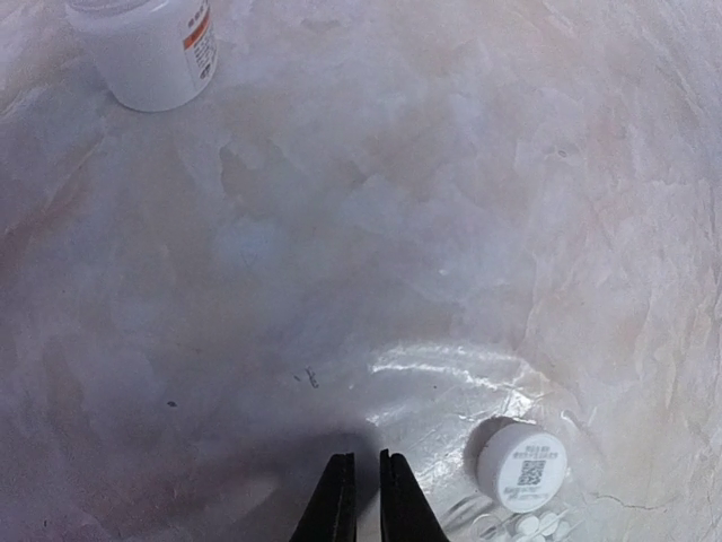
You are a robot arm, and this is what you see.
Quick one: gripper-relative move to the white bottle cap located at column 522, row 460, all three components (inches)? right by 1.7 inches, then down by 0.0 inches, then back by 0.0 inches
